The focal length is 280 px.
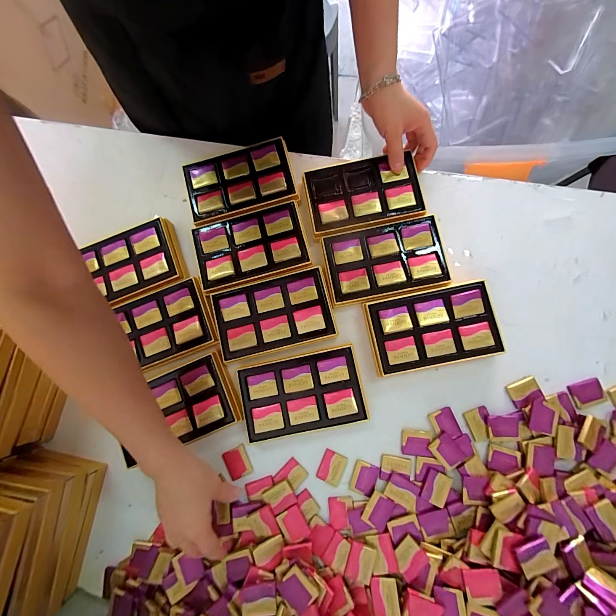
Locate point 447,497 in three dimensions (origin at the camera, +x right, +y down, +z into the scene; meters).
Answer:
(0.181, 0.246, 0.372)

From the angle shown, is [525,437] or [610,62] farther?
[610,62]

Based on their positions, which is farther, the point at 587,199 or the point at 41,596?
the point at 587,199

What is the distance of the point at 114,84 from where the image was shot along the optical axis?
0.428 meters

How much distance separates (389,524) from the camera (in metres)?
0.371

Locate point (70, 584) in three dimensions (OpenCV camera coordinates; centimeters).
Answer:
(-32.3, 37.4, 38.1)

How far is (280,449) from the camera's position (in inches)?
15.80

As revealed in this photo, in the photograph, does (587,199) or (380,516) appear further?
(587,199)

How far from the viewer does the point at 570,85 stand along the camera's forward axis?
51.3 centimetres

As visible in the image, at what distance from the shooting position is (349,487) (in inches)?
15.12

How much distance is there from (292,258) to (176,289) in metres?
0.174

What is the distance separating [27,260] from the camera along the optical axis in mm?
218

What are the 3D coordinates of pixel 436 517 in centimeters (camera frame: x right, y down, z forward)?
(16.6, 27.0, 36.7)

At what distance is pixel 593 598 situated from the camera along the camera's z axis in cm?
32.1

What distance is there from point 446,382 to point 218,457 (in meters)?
0.337

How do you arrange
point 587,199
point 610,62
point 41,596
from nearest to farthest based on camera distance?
point 41,596
point 587,199
point 610,62

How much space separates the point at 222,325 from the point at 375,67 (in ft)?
1.274

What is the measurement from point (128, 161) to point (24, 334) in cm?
37.6

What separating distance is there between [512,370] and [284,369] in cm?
31.7

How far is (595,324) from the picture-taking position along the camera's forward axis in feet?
1.309

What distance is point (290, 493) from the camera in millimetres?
382

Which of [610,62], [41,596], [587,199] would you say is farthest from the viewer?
[610,62]

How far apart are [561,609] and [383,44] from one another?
676mm
